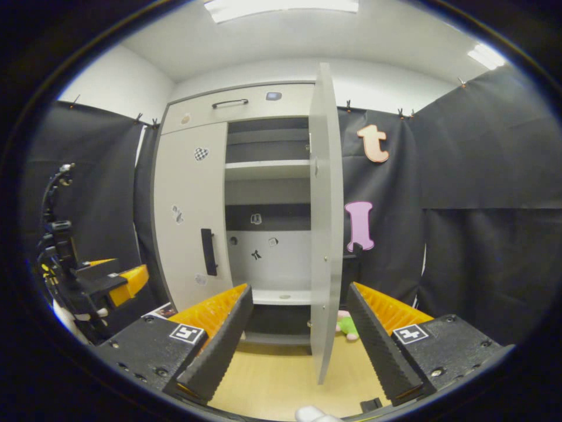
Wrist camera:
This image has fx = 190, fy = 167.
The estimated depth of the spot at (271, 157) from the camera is 757mm.
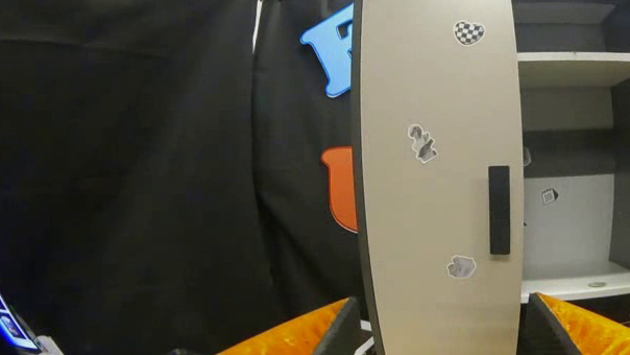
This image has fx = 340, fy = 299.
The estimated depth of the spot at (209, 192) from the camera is 984mm.
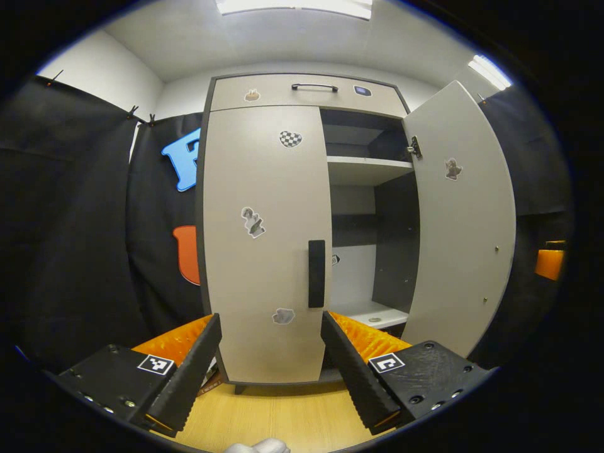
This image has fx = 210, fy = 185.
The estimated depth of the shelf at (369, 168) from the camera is 442mm.
